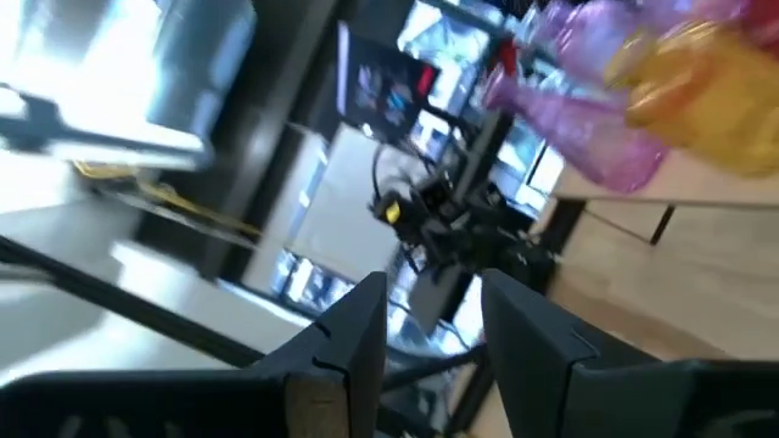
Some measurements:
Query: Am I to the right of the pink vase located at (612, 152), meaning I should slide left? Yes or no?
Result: no
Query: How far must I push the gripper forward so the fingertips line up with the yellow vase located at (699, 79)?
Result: 4.1 in
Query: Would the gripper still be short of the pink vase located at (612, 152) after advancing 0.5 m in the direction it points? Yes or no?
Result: no
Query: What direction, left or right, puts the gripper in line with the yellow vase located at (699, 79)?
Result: right
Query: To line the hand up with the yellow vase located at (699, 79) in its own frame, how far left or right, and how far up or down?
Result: right: 5.3 in, then up: 2.1 in
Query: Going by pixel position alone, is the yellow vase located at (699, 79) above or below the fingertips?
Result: above
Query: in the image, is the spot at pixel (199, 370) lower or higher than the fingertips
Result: lower
